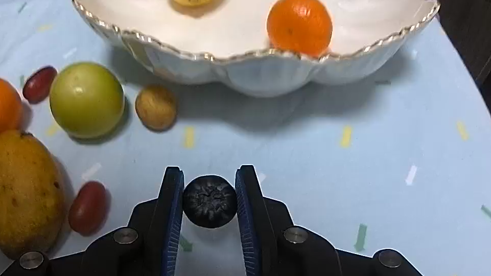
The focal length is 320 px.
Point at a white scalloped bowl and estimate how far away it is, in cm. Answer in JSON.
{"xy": [305, 76], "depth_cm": 14.7}
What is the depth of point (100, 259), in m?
0.065
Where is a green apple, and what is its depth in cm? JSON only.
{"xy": [87, 98], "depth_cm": 16.8}
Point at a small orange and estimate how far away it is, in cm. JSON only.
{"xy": [300, 24], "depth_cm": 18.8}
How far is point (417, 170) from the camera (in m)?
0.156
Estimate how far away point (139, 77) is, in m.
0.223
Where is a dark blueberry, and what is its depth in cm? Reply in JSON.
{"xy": [209, 202], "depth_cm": 10.8}
